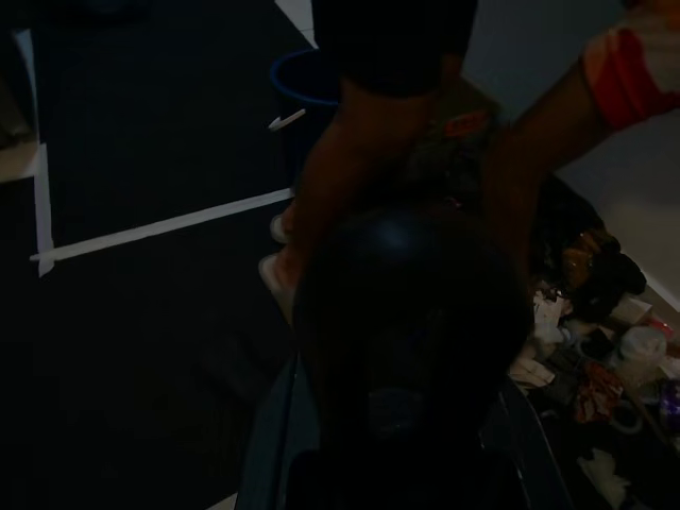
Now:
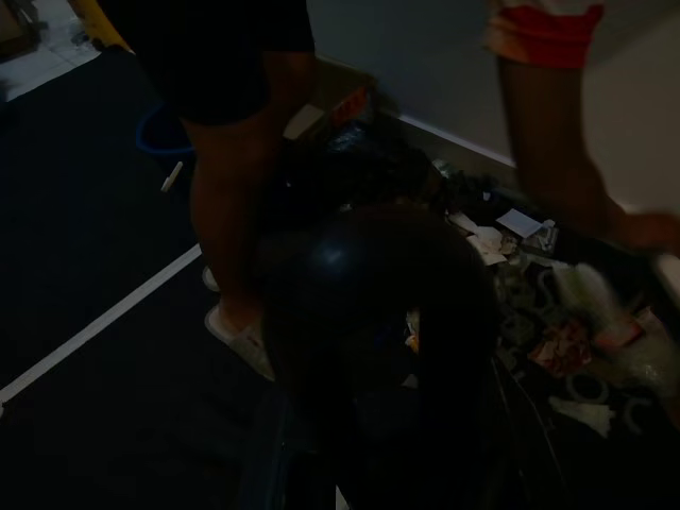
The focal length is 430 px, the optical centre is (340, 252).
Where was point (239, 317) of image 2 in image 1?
[293, 272]
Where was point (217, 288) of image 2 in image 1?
[283, 239]
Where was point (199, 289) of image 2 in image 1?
[262, 233]
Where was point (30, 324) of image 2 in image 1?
[100, 201]
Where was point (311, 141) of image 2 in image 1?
[419, 141]
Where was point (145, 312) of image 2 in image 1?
[206, 233]
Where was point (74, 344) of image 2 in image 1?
[134, 235]
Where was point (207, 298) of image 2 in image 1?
[267, 243]
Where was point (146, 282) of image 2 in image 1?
[216, 206]
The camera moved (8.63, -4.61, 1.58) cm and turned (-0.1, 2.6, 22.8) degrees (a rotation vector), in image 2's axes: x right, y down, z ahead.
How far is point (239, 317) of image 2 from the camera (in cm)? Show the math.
Match in image 1: (293, 272)
Lens distortion: small
Without the rotation = (293, 272) rotated by (0.1, -2.6, -22.8) degrees = (285, 292)
Disparity in x = 285 - 239 = 46 px
Pixels from centre = 285 - 340 = -55 px
Depth = (focal length * move right - pixels from centre * move ahead) / disparity = (430 * 8.63 - (-55) * 1.58) / 46 = (3710.9 - (-86.9)) / 46 = 3797.8 / 46 = 82.6 cm
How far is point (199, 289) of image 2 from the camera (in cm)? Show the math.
Match in image 1: (262, 233)
Lens distortion: small
Without the rotation = (262, 233) rotated by (0.1, -2.6, -22.8) degrees = (241, 268)
Disparity in x = 241 - 199 = 42 px
Pixels from centre = 241 - 340 = -99 px
Depth = (focal length * move right - pixels from centre * move ahead) / disparity = (430 * 8.63 - (-99) * 1.58) / 42 = (3710.9 - (-156.42)) / 42 = 3867.32 / 42 = 92.1 cm
